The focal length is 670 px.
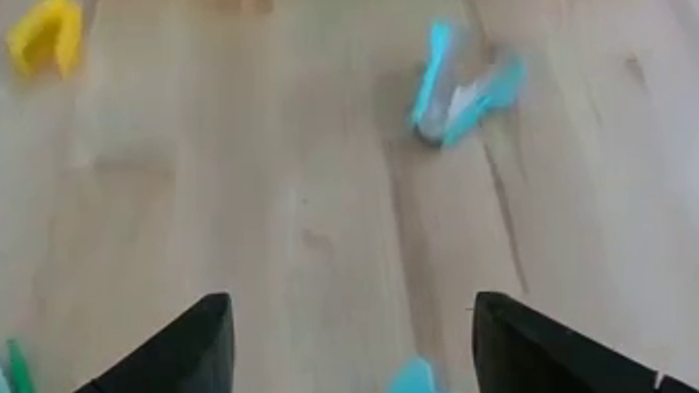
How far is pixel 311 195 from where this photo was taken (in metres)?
0.268

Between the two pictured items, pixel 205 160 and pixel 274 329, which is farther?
pixel 205 160

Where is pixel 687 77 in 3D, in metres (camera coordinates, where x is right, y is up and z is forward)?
(0.158, 0.056, 0.328)

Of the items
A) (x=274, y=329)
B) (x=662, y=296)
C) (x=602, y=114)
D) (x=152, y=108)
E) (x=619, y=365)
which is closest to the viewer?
(x=619, y=365)

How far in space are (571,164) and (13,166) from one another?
22.9 cm

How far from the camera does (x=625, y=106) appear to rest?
1.029 ft

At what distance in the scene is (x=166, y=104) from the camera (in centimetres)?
28.8

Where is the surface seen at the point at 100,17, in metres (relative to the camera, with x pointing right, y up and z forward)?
(-0.118, 0.085, 0.314)

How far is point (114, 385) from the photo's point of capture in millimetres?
71

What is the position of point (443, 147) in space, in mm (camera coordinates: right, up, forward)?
(39, 20, 288)

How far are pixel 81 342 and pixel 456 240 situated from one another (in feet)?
0.465

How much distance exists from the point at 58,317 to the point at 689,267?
236 mm

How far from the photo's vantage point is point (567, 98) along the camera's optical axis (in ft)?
1.026

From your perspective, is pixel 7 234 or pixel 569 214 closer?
pixel 7 234

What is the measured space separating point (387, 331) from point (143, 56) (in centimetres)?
16.6

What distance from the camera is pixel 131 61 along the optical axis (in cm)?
30.0

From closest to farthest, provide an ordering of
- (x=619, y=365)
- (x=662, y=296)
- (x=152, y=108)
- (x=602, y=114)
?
(x=619, y=365) < (x=662, y=296) < (x=152, y=108) < (x=602, y=114)

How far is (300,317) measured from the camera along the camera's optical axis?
23.8cm

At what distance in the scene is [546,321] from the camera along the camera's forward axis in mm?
97

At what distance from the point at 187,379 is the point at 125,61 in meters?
0.254

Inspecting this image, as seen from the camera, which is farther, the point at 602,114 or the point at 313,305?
the point at 602,114

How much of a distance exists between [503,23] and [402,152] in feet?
0.326

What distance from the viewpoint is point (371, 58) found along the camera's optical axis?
315 millimetres
